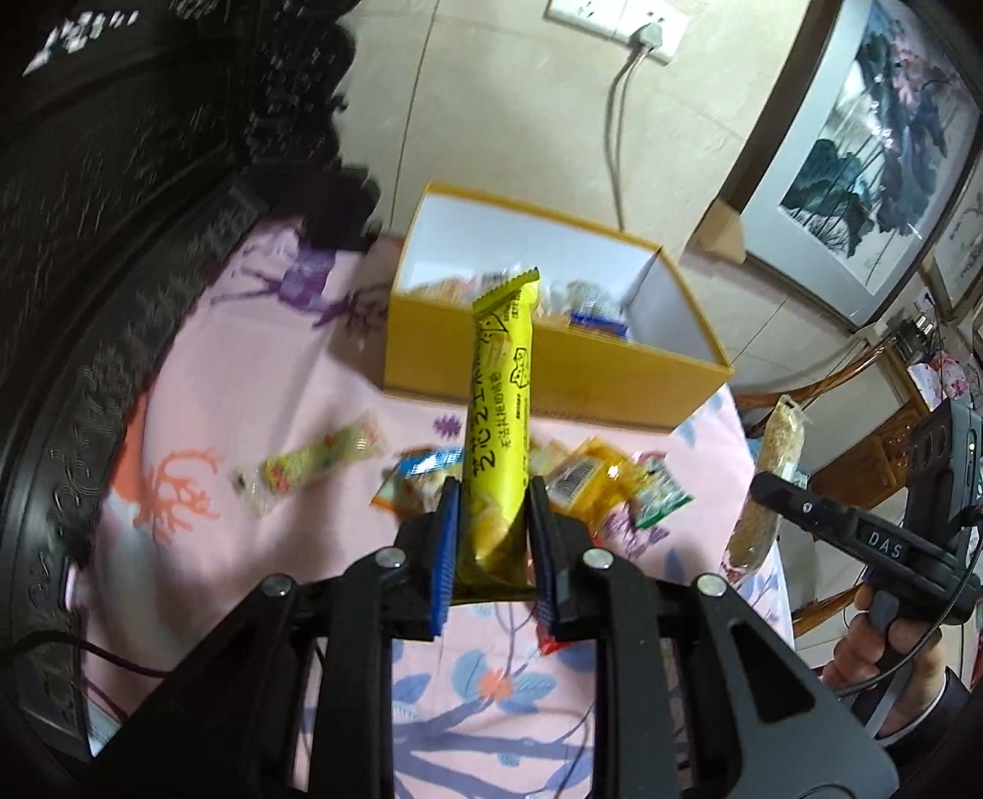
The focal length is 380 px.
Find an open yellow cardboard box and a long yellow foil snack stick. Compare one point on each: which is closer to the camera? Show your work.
Open yellow cardboard box: pixel (553, 368), depth ≈ 31.1 cm
Long yellow foil snack stick: pixel (499, 423), depth ≈ 12.4 cm
Comparison: 12.4 < 31.1
Closer to the camera: long yellow foil snack stick
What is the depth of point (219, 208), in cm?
31.3
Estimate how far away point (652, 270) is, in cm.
47.2
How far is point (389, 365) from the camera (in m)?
0.310
